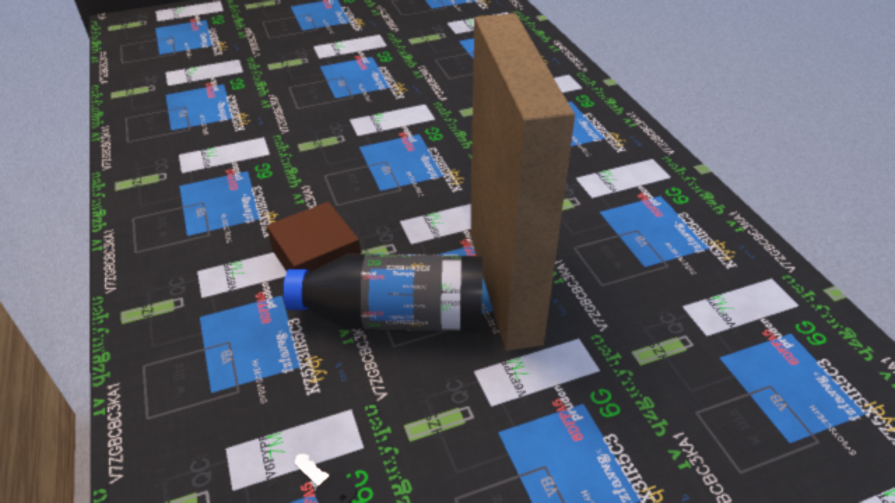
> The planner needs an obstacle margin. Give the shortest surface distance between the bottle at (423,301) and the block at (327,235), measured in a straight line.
~8 millimetres
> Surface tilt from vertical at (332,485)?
~89 deg
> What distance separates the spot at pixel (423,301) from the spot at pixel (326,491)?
~139 millimetres
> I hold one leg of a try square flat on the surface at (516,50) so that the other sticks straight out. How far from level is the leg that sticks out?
~90 deg
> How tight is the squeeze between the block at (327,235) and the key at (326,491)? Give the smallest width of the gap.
~145 millimetres
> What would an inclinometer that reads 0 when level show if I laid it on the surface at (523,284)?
~90 deg
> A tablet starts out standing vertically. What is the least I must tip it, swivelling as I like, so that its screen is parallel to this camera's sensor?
~44 deg
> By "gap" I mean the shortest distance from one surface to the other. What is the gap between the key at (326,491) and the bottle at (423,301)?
~96 millimetres
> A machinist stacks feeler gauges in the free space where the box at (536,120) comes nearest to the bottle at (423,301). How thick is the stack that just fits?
~5 millimetres
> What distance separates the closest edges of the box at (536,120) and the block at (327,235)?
~94 millimetres
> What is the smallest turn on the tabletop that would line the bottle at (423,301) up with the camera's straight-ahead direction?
~88 deg
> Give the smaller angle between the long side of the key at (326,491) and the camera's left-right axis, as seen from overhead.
~42 deg
